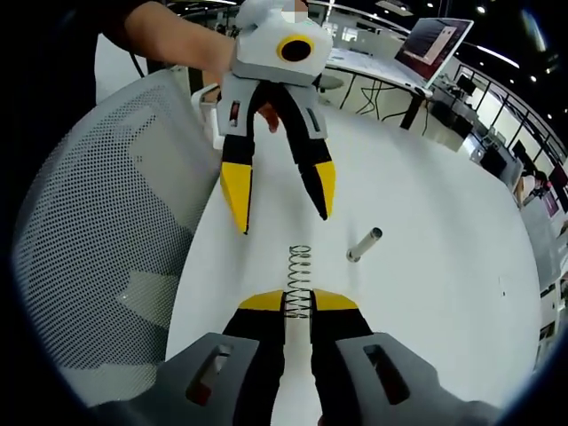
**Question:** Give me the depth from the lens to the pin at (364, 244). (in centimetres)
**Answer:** 17.4 cm

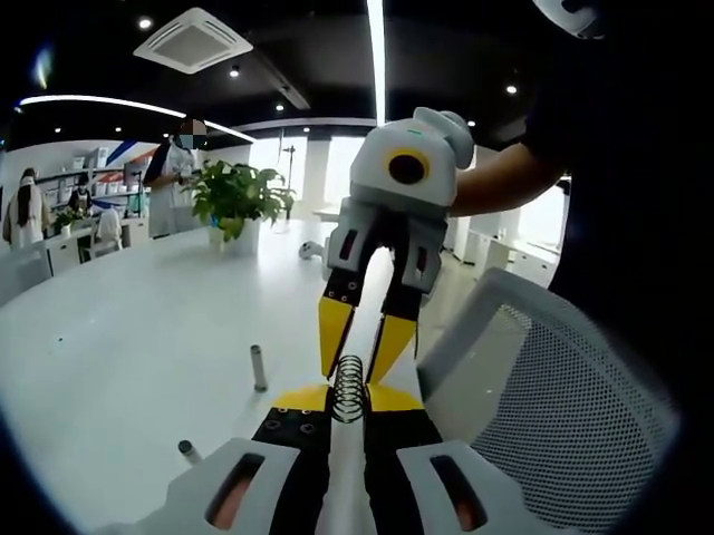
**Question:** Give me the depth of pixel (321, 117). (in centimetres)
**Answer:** 420.6 cm

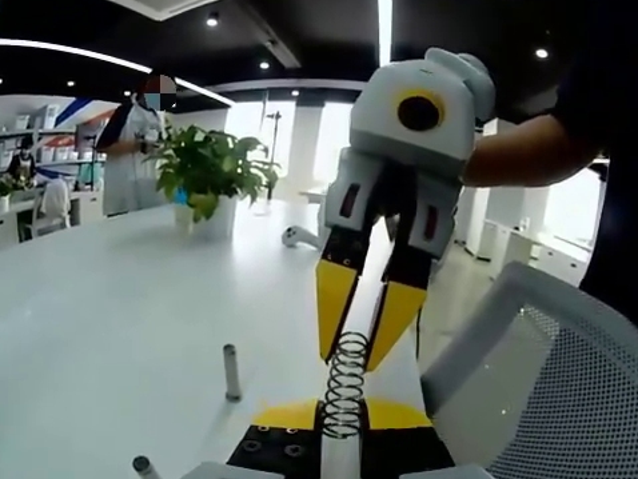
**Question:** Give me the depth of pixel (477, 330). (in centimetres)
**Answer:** 24.7 cm

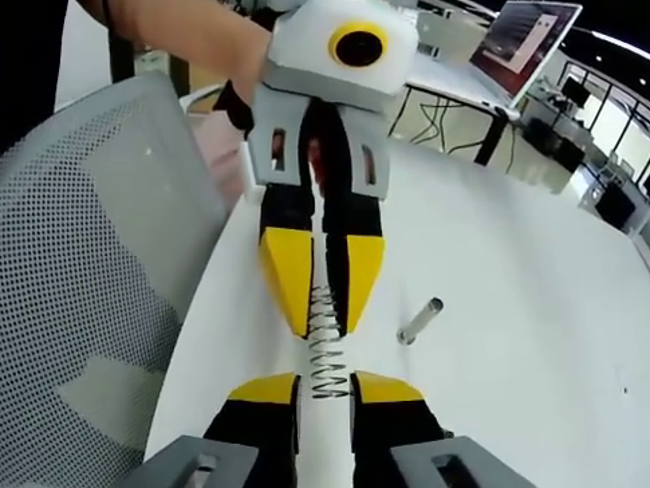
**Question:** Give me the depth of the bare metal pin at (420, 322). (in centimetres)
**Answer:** 20.3 cm

